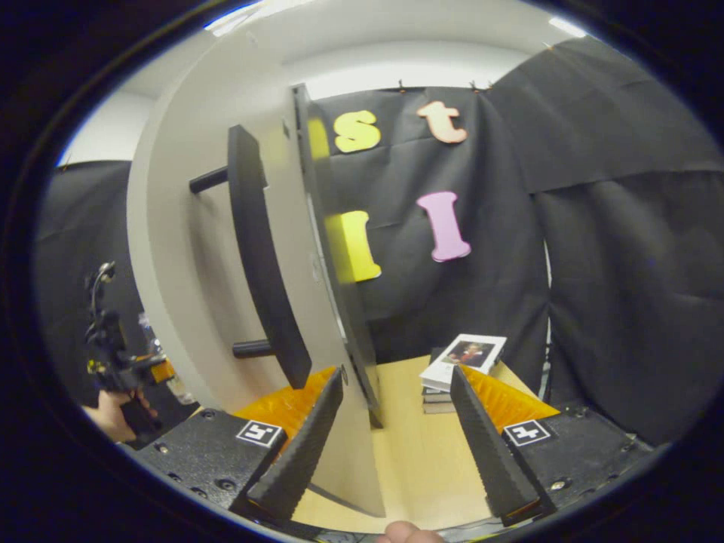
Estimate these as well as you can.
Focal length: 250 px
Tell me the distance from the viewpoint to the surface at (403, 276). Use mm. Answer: It's about 892 millimetres away.
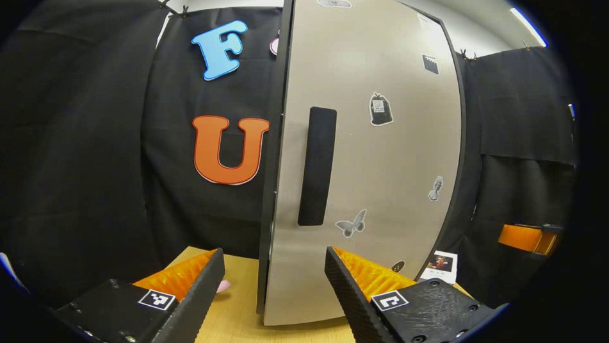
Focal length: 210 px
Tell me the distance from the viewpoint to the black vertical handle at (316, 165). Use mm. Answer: It's about 293 millimetres away.
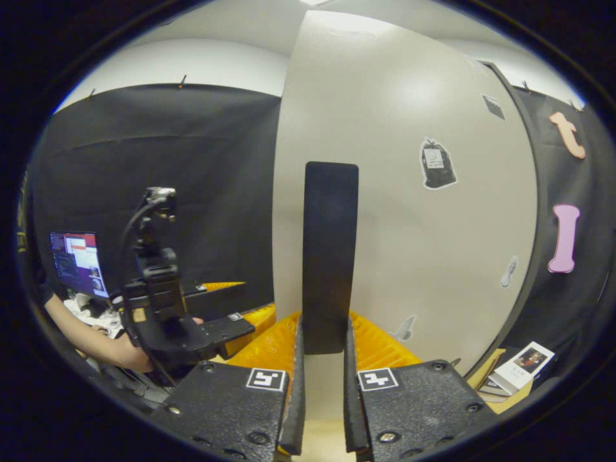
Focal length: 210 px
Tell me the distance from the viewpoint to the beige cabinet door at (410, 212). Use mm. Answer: It's about 142 millimetres away.
